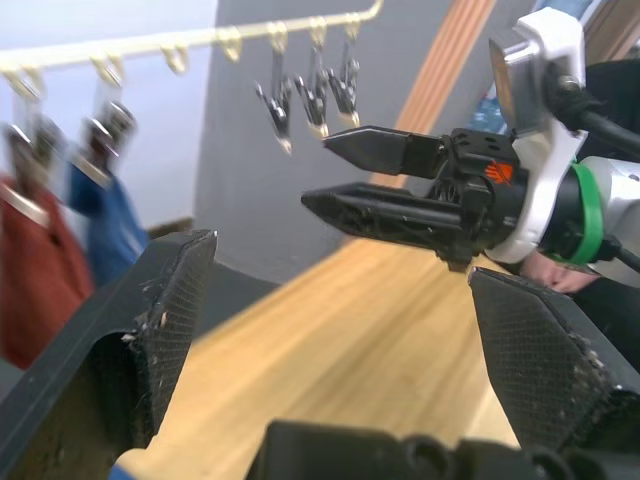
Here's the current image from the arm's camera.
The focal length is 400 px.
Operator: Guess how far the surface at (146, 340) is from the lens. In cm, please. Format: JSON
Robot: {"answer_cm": 6.0}
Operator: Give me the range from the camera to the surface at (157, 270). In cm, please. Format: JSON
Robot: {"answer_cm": 7.2}
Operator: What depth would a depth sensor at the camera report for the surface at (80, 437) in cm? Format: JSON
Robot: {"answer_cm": 5.6}
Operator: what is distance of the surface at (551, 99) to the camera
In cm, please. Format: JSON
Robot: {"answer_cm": 16.1}
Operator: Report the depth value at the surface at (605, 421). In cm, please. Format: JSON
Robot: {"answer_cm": 6.2}
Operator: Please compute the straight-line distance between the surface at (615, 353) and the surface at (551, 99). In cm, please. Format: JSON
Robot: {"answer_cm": 13.0}
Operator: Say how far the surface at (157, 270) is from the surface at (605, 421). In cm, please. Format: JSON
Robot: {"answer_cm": 8.0}
